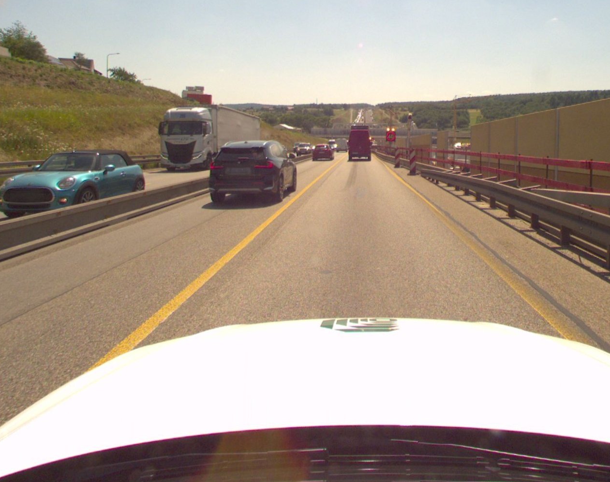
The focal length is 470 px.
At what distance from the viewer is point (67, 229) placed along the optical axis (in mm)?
8322

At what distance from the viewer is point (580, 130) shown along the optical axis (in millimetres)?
15645

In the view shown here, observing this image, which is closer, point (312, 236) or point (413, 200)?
point (312, 236)

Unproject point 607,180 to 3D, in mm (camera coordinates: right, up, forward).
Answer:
(9739, 1823, 14130)

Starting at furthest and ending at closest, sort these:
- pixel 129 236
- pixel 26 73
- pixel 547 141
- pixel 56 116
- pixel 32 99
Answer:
pixel 26 73, pixel 32 99, pixel 56 116, pixel 547 141, pixel 129 236

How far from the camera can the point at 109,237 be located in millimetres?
8283

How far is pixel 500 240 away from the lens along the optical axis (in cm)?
704

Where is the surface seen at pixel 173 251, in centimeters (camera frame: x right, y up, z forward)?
(-183, -11, 707)

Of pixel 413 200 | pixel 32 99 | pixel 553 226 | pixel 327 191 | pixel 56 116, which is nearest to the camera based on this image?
pixel 553 226

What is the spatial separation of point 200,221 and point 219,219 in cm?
37

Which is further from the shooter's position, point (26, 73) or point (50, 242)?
point (26, 73)

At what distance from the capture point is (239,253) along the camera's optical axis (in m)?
6.84

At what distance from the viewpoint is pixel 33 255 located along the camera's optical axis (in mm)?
7185

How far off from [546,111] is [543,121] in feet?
1.83

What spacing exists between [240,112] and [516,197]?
1184 inches

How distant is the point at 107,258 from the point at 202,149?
71.5ft

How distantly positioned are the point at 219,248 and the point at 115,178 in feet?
19.4

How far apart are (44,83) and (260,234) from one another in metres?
58.2

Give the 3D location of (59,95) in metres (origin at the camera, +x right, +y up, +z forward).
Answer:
(-25.81, 15.26, 50.51)

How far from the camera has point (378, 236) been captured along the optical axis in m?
7.65

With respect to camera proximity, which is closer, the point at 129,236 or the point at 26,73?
the point at 129,236

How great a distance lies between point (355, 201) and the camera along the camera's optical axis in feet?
39.6

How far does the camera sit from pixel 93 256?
6.95 m
